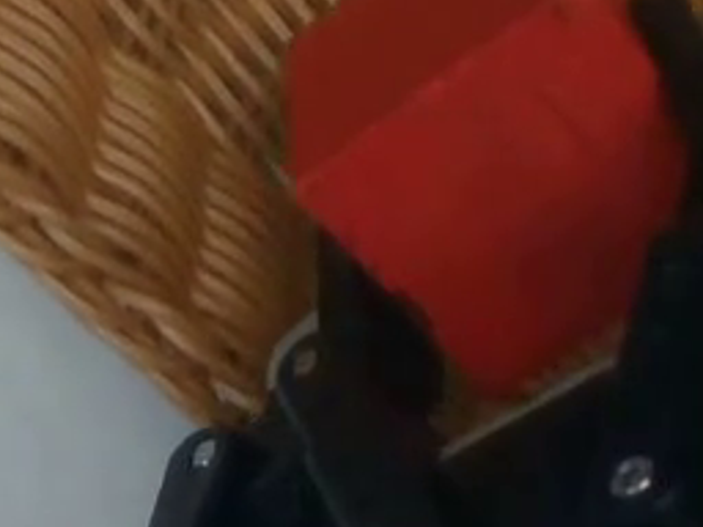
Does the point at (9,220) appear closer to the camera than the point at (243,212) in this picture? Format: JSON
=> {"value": true}
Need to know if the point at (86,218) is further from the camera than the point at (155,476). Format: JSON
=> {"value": false}
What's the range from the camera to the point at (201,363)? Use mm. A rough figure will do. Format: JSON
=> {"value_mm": 270}
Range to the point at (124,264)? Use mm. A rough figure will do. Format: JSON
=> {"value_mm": 268}
